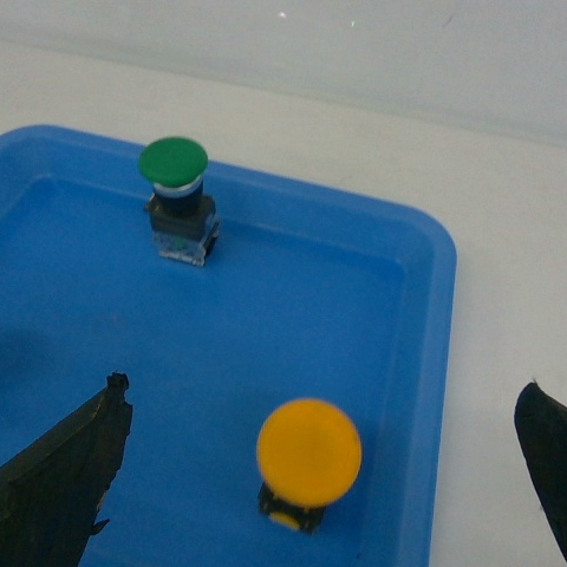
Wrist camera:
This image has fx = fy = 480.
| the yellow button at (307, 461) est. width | 4 cm. |
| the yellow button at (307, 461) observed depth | 17 cm. |
